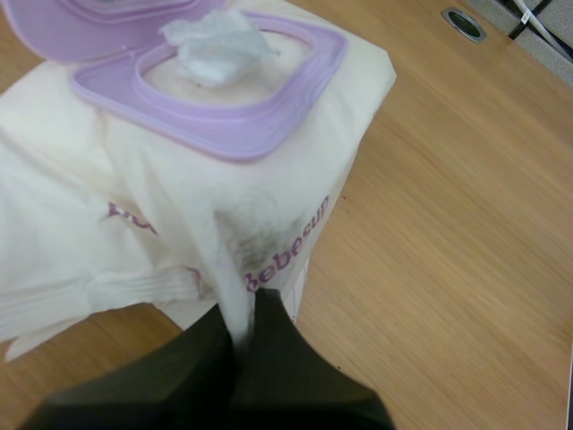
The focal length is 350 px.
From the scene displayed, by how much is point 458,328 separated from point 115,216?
190mm

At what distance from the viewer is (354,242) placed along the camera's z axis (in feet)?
0.663

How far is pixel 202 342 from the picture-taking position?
0.083 m

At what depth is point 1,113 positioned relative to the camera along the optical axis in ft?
0.478

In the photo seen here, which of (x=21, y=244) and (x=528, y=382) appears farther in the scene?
(x=528, y=382)

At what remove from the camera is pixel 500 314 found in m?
0.219

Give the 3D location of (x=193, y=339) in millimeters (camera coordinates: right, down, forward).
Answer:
(-24, 31, 86)

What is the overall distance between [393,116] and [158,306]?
0.234m

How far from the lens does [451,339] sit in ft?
0.634

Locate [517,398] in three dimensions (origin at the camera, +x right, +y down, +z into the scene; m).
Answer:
(0.124, 0.101, 0.190)

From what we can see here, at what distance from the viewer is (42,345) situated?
0.399 ft

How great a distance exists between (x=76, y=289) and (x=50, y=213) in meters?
0.032

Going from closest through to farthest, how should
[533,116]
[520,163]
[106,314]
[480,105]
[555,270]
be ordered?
[106,314], [555,270], [520,163], [480,105], [533,116]

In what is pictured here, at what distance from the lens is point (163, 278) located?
0.456 ft

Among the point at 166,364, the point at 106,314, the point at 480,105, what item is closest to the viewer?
the point at 166,364

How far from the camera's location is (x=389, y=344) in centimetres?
17.6

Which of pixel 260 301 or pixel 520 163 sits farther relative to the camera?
pixel 520 163

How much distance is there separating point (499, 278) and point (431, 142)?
0.396 ft

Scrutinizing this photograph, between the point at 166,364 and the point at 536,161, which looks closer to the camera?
the point at 166,364

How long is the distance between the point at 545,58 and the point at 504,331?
551 millimetres

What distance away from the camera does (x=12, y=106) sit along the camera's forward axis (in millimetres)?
148

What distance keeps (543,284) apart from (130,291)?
10.78 inches

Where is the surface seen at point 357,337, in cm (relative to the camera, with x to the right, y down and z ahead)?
(3.2, 6.1, 17.1)
